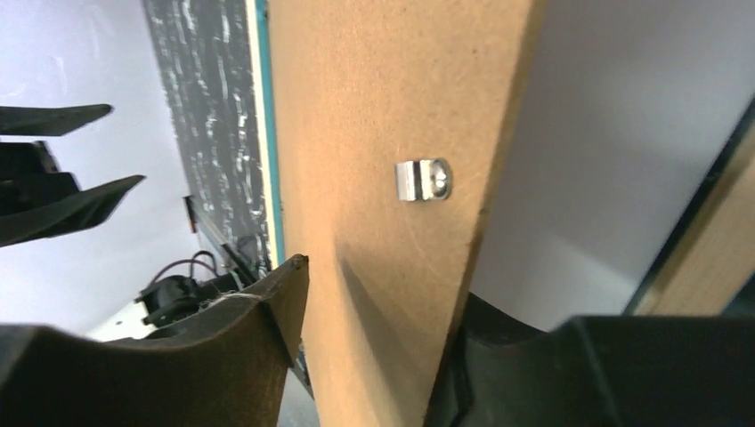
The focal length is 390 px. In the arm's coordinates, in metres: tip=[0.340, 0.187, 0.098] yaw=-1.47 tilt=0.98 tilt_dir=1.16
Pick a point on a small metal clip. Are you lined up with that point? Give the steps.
Small metal clip: at (423, 175)
Going straight down, the gripper lands at: (357, 263)
Offset right in the picture ~ 0.050 m
Offset up in the picture ~ 0.053 m
Picture right, in the arm's axes = (cos(yaw), sin(yaw)) = (cos(-1.47), sin(-1.47)) = (0.101, -0.995)
Picture up, in the arm's axes = (-sin(yaw), cos(yaw)) = (0.995, 0.101)
Move = offset right * picture right + offset up * picture up = 0.050 * (0.101, -0.995) + 0.053 * (0.995, 0.101) = (0.058, -0.044) m
Goal = tip + move = (0.340, 0.187) + (0.058, -0.044) = (0.398, 0.143) m
Distance to move = sqrt(0.058**2 + (-0.044)**2) = 0.073 m
Lined up (within 0.02 m)? 0.073 >= 0.02, so no
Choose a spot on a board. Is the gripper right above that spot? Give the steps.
Board: at (400, 73)
Going straight down, the gripper lands at: (357, 263)
Offset right in the picture ~ 0.035 m
Offset up in the picture ~ 0.072 m
Picture right, in the arm's axes = (cos(yaw), sin(yaw)) = (cos(-1.47), sin(-1.47)) = (0.101, -0.995)
Picture up, in the arm's axes = (-sin(yaw), cos(yaw)) = (0.995, 0.101)
Move = offset right * picture right + offset up * picture up = 0.035 * (0.101, -0.995) + 0.072 * (0.995, 0.101) = (0.075, -0.028) m
Goal = tip + move = (0.340, 0.187) + (0.075, -0.028) = (0.415, 0.159) m
Distance to move = sqrt(0.075**2 + (-0.028)**2) = 0.080 m
Lined up (within 0.02 m)? 0.080 >= 0.02, so no
